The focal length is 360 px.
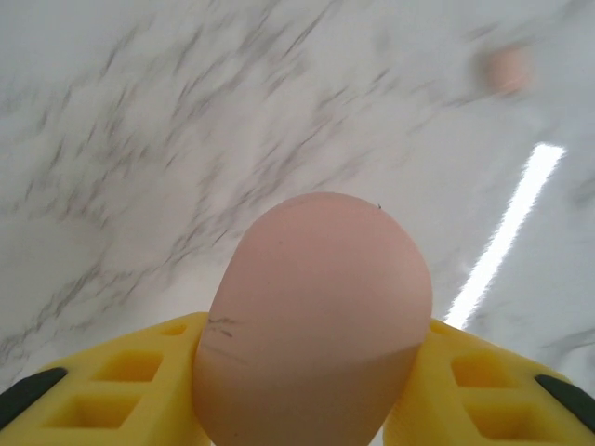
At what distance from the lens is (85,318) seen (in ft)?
0.587

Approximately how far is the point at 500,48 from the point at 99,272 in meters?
0.232

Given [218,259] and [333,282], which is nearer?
[333,282]

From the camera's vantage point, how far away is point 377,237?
2.75 inches

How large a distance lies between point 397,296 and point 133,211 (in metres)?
0.149

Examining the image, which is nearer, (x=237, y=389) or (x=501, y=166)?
(x=237, y=389)

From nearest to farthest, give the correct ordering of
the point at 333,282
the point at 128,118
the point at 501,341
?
the point at 333,282
the point at 128,118
the point at 501,341

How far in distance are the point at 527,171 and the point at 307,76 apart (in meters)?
0.125

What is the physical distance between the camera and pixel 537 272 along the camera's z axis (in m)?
0.193

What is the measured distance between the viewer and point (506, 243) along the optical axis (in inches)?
7.52

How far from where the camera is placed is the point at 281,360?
6.5 cm

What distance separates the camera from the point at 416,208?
18.6 centimetres

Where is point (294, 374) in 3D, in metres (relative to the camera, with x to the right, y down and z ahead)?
(0.000, 0.028, 0.066)

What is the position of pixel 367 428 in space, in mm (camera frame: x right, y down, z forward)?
(14, 40, 70)

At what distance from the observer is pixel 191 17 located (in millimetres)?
172

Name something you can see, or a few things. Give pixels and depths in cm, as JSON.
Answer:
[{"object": "pink charging case", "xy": [311, 280], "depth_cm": 6.5}]

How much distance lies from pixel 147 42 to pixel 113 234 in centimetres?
9.4

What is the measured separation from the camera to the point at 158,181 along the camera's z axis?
0.176m
